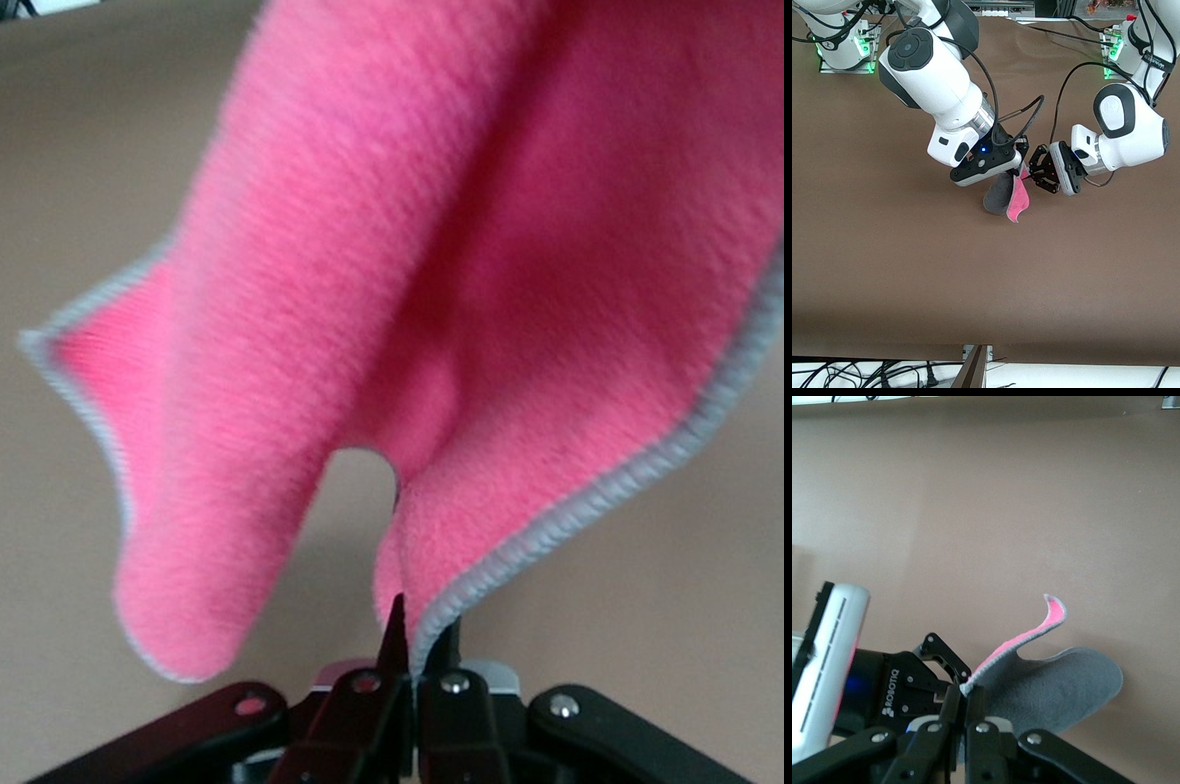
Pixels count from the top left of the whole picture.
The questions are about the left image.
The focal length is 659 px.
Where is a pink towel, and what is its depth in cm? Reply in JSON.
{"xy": [515, 294], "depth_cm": 12.4}
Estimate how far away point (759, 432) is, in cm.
59.3
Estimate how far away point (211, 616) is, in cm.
14.7
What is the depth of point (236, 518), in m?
0.130
